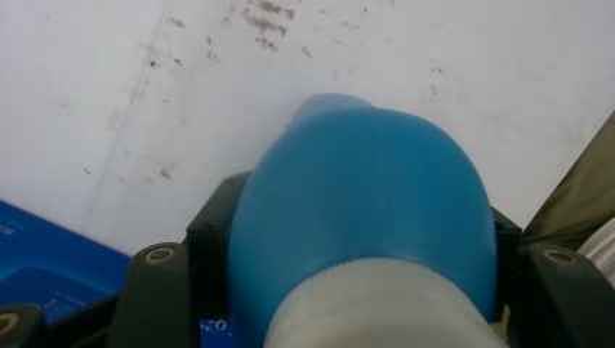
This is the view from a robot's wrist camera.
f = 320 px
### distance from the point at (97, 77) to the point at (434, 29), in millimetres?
227

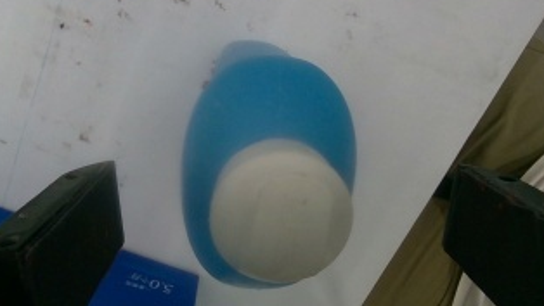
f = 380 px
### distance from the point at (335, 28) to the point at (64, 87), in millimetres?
186

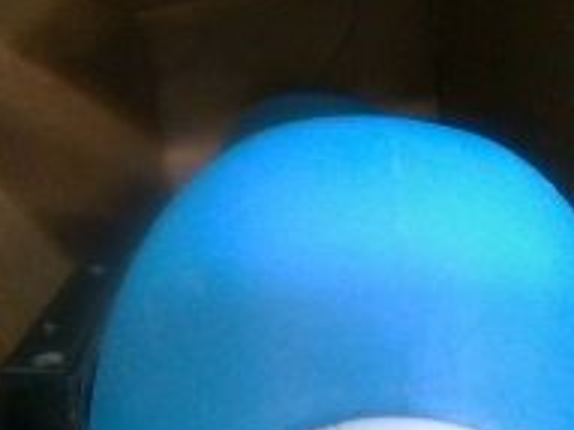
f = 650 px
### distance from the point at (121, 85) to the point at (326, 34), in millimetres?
68

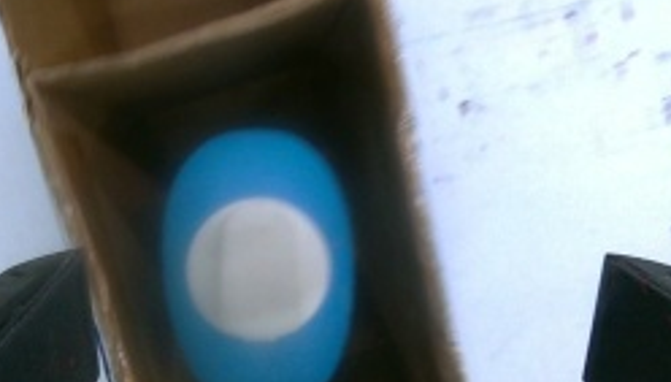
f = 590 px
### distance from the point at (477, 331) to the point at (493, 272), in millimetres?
35

